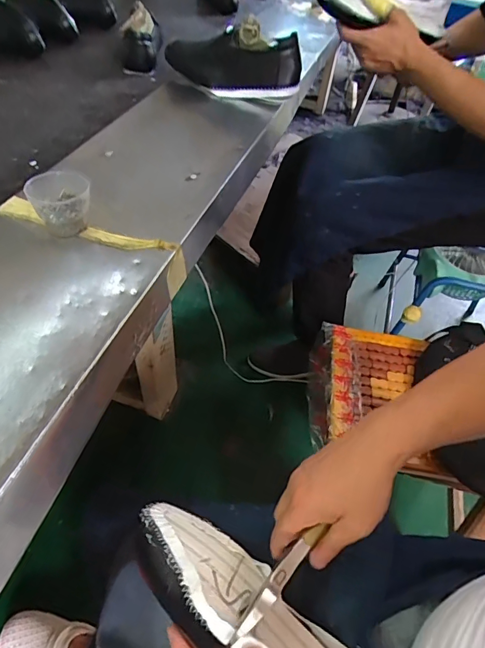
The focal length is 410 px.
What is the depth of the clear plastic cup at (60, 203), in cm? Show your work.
Edge pixels: (23, 191), (90, 191)
Actual size parallel to the image plane ≈ 7.6 cm
Apparent size = 90 - 23 = 67 px
Depth = focal length · actual size / apparent size = 410 · 7.6 / 67 = 46.5 cm
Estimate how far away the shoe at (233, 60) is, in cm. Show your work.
Edge pixels: (164, 55), (301, 63)
Actual size parallel to the image plane ≈ 24.9 cm
Apparent size = √((301 - 164)² + (63 - 55)²) = 137 px
Depth = focal length · actual size / apparent size = 410 · 24.9 / 137 = 74.5 cm
